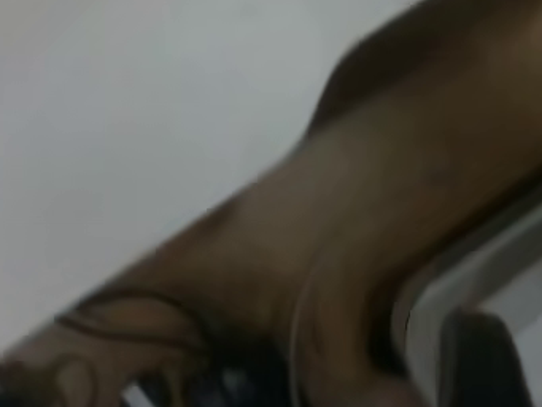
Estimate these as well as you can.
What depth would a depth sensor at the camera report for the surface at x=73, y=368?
1.19 m

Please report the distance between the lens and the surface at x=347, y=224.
1.21 m

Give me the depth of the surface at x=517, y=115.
1.22 m

